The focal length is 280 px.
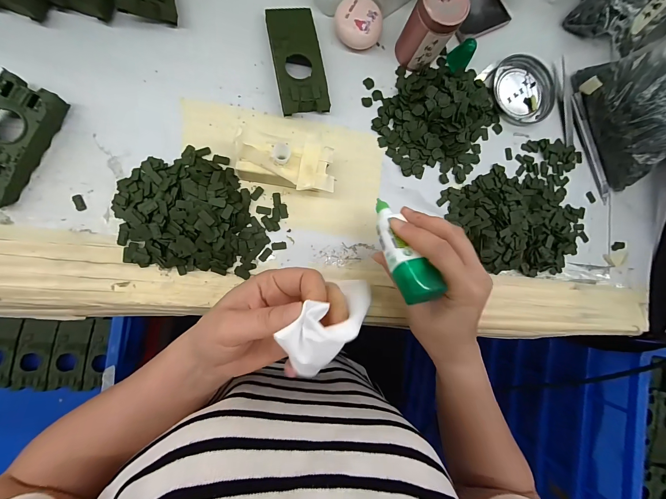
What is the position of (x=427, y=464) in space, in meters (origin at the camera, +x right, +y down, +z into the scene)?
(0.070, 0.159, 0.210)

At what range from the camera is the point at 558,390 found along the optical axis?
456mm

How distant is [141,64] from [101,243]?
0.172 metres

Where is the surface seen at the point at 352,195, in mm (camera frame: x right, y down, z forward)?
(20, -56, 295)

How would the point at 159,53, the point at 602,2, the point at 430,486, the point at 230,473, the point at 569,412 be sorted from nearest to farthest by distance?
the point at 230,473, the point at 430,486, the point at 159,53, the point at 602,2, the point at 569,412

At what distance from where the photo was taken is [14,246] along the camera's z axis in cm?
23.8

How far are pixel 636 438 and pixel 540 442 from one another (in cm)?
15.7

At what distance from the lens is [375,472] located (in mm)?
192

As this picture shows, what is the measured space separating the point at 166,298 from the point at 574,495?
0.614 meters

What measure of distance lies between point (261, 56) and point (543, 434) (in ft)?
2.243

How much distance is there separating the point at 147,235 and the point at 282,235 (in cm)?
11.7

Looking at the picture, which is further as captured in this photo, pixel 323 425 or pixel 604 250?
pixel 604 250

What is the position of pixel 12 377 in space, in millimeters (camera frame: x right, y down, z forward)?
(-463, 185, 410)

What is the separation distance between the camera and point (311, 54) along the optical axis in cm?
27.3

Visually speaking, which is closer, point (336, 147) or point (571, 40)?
point (336, 147)

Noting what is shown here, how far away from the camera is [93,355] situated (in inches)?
16.94

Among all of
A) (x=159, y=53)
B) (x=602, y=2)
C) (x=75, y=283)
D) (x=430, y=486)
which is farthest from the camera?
(x=602, y=2)

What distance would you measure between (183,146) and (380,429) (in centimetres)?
30.3

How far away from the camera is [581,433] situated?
16.29 inches

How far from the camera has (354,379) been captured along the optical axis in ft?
1.025

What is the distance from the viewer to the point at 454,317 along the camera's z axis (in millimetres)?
219

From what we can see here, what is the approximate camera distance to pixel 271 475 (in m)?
0.177
